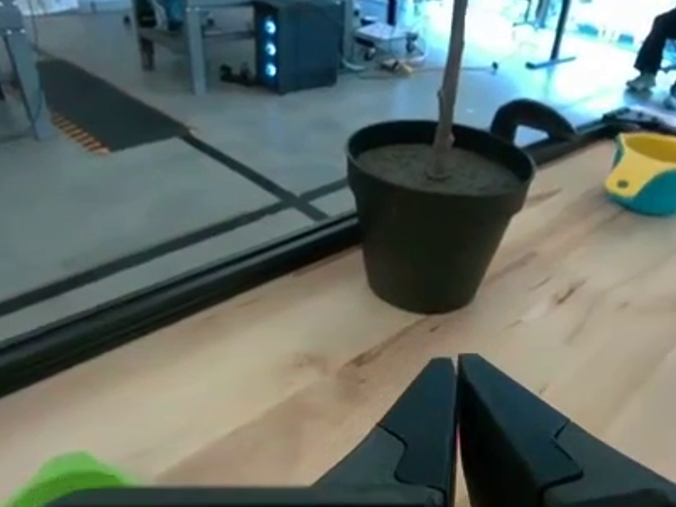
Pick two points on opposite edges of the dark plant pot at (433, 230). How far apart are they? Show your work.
True span ≈ 9.3 cm
Edges: (360, 217), (511, 217)
Span in pixels = 511 - 360 = 151 px
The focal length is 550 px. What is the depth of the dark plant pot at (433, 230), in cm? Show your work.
Depth = focal length · true span / span in pixels = 550 · 9.3 / 151 = 33.9 cm
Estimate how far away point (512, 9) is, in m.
4.73
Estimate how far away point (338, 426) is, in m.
0.29
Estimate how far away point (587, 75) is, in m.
4.34
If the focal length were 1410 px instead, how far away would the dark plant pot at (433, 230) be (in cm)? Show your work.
Depth = focal length · true span / span in pixels = 1410 · 9.3 / 151 = 86.8 cm
